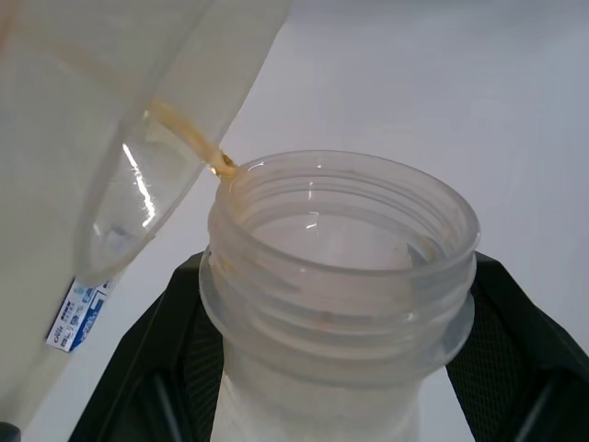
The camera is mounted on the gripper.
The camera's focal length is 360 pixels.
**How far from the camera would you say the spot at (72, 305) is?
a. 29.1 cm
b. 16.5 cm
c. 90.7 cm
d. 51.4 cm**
d.

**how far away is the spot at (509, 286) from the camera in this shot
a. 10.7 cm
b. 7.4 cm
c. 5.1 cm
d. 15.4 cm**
b.

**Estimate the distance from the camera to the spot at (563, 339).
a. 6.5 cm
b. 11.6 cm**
a.

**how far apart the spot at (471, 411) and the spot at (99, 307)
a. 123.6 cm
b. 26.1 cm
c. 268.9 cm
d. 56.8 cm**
d.

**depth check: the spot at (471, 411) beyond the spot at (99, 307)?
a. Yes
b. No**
b.

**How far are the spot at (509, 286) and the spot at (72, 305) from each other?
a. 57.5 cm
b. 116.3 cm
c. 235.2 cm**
a.

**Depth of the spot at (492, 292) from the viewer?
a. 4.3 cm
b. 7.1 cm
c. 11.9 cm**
b.

